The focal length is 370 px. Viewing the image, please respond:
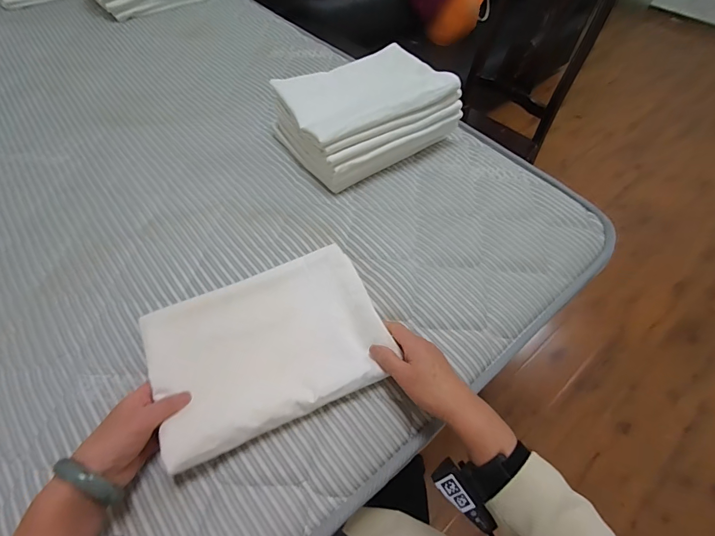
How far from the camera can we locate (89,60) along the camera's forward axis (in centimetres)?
101.8

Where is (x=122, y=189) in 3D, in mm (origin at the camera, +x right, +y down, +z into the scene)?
(-416, -139, 650)

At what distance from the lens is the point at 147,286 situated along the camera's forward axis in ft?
1.720

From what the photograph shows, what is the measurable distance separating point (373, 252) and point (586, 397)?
117.5 centimetres

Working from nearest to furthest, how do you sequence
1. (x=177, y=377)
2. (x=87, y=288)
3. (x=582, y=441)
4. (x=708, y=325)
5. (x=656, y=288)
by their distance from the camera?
1. (x=177, y=377)
2. (x=87, y=288)
3. (x=582, y=441)
4. (x=708, y=325)
5. (x=656, y=288)

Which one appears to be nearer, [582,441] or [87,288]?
[87,288]

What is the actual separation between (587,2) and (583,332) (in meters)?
1.143

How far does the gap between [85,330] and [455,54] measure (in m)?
2.276

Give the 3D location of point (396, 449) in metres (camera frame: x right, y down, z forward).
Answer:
(0.046, 0.213, 0.430)

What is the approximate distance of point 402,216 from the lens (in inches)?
24.41

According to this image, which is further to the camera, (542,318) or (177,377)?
(542,318)

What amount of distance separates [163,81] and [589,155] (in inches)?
90.52

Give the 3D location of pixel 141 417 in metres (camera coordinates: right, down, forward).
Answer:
(-0.223, 0.155, 0.380)

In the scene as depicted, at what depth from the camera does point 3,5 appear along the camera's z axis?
3.676 feet

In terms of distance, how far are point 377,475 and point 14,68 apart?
1.314m

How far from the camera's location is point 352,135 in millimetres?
579

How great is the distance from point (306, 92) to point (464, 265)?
1.354 feet

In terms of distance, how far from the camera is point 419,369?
1.317 feet

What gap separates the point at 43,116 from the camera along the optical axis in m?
0.837

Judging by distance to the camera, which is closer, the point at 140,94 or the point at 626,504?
the point at 140,94

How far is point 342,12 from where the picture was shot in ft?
6.041

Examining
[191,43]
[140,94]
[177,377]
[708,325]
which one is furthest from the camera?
[708,325]

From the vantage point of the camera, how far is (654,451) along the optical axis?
3.906 feet
